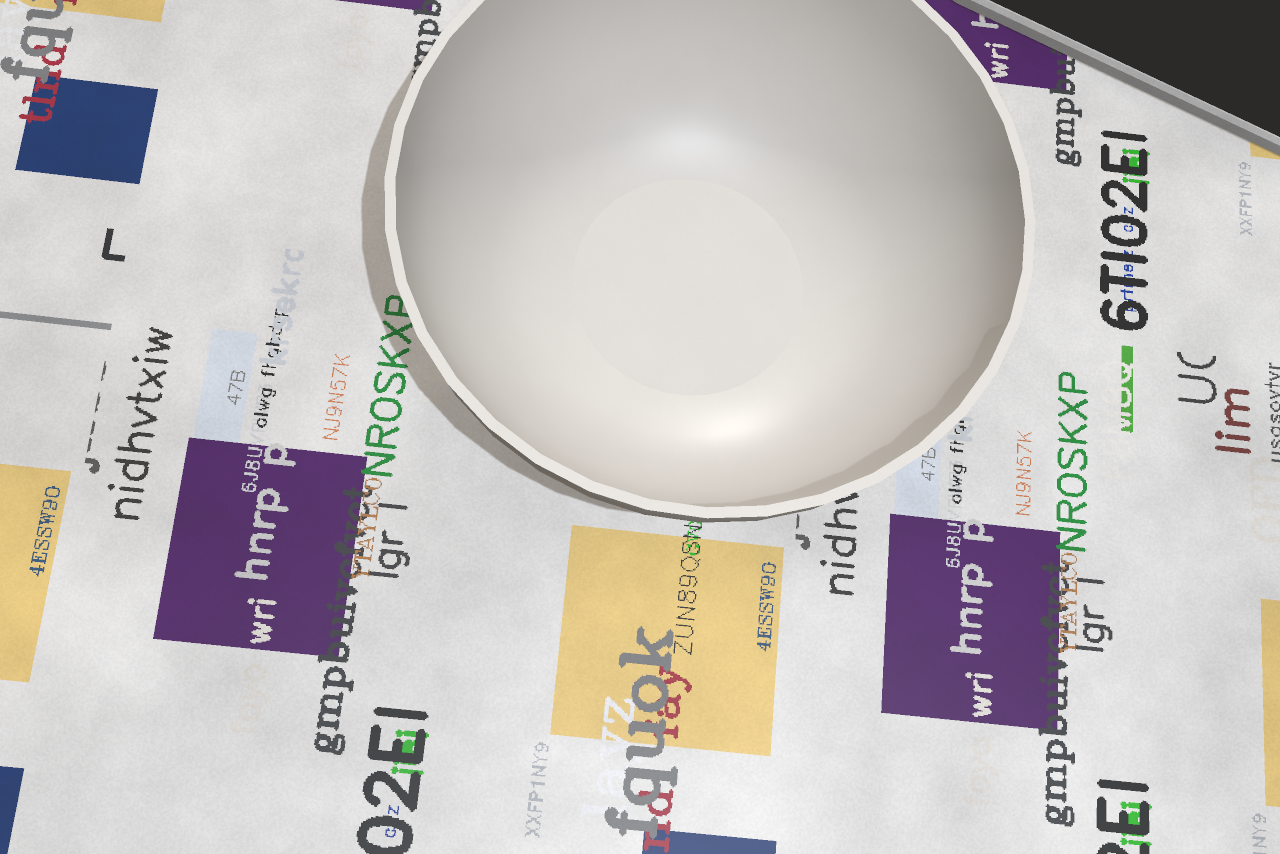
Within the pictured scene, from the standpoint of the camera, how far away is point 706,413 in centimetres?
50.2

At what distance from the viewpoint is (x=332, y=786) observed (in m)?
0.466

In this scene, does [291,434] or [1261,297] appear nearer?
[291,434]

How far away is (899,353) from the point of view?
0.495 m

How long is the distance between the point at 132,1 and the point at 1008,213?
0.292m

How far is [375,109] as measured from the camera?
1.733ft

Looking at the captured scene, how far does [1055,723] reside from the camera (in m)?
0.490

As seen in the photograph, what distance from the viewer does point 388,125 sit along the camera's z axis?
20.75 inches

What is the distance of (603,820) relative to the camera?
470 mm

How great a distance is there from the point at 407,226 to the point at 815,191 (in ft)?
0.461

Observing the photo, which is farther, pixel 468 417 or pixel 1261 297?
pixel 1261 297

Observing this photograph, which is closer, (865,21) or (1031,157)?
(865,21)

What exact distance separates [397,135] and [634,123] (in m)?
0.099

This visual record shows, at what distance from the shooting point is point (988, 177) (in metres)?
0.480

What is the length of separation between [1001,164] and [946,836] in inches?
7.81

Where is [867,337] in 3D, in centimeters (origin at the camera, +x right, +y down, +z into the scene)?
(7.1, -2.8, 50.6)

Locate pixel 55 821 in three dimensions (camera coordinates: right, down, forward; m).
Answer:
(-0.165, 0.112, 0.457)
